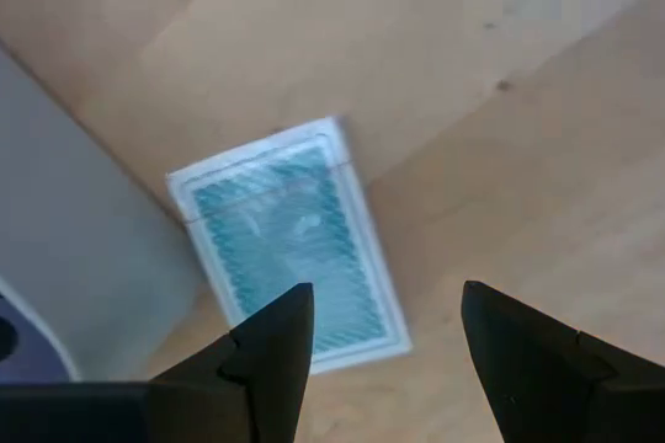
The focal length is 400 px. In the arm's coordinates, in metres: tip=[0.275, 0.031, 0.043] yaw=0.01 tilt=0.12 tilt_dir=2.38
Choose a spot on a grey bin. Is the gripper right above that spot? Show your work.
Grey bin: at (37, 234)
Spot straight below the gripper: (385, 238)
Offset right in the picture ≈ -0.095 m
Offset up in the picture ≈ 0.017 m
Picture right, in the arm's axes = (cos(yaw), sin(yaw)) = (cos(0.01), sin(0.01)) = (1.000, 0.010)
Picture up, in the arm's axes = (-sin(yaw), cos(yaw)) = (-0.010, 1.000)
Move = offset right × picture right + offset up × picture up = -0.095 × (1.000, 0.010) + 0.017 × (-0.010, 1.000) = (-0.095, 0.016) m
Target = tip + move = (0.275, 0.031) + (-0.095, 0.016) = (0.180, 0.047) m
Distance to move = √((-0.095)² + 0.016²) = 0.096 m
Lined up (within 0.02 m)? 0.096 ≥ 0.02, so no
